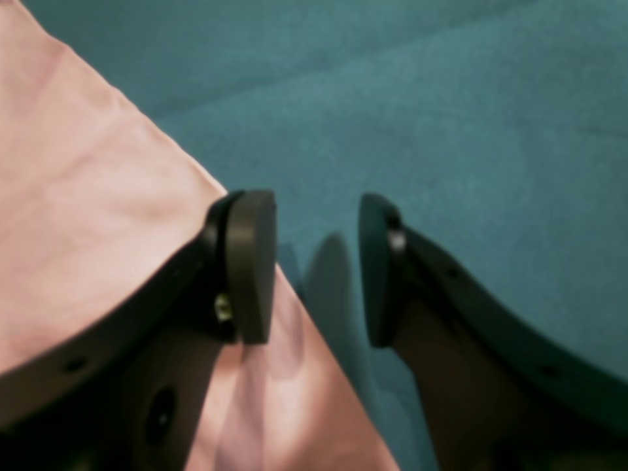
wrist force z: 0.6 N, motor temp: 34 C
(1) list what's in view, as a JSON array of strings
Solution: ["pink cloth", "teal cloth", "black gripper fingers"]
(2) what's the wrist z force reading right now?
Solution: The wrist z force reads 0.6 N.
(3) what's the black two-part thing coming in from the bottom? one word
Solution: Gripper
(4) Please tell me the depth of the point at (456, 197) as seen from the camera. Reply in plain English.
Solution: Its depth is about 0.129 meters.
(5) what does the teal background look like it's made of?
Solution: It looks like wrinkled woven fabric.
